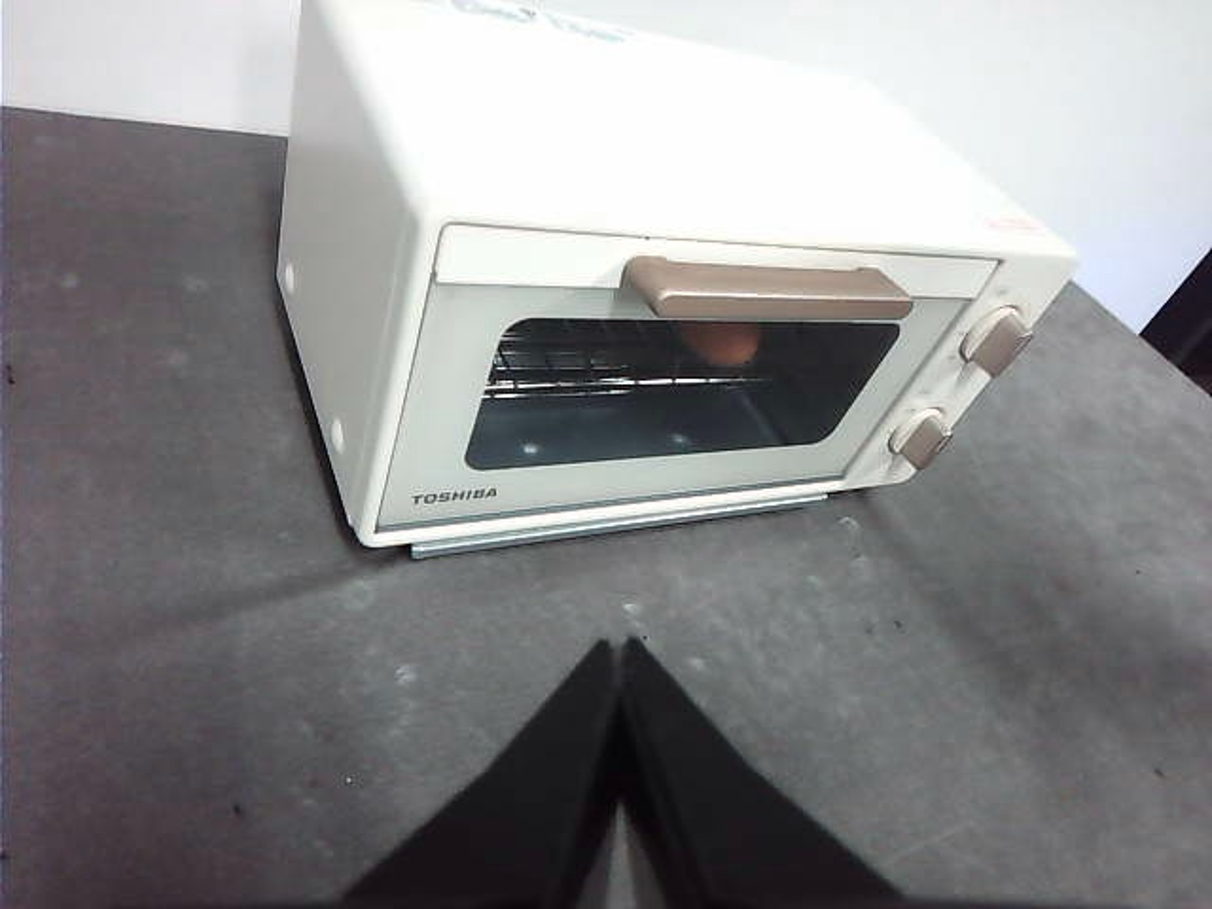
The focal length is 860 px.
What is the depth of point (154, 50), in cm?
59.9
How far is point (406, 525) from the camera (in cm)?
39.7
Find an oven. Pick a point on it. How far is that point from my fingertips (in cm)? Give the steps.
Where the fingertips would meet: at (627, 662), depth: about 12.3 cm
Oven: at (570, 154), depth: about 34.0 cm
Forward = object depth - fingertip depth = 34.0 - 12.3 = 21.7 cm
Right of the fingertips: about -2.0 cm
Down from the fingertips: about -14.9 cm
Total distance = sqrt(forward^2 + right^2 + down^2) = sqrt(21.7^2 + (-2.0)^2 + (-14.9)^2) = 26.4 cm
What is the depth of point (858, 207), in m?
0.40
